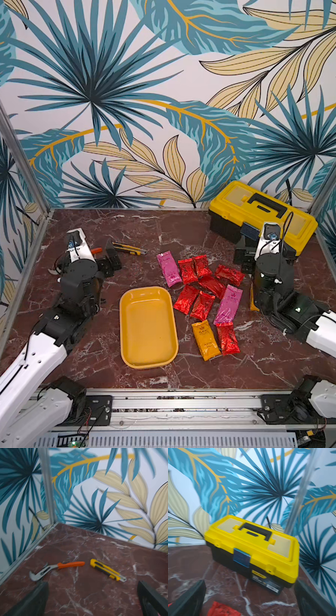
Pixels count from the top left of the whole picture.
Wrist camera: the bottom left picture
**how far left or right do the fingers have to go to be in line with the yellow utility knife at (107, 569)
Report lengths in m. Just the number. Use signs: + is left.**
-0.062

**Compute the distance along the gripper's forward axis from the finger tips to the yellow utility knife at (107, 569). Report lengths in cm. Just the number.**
22.1

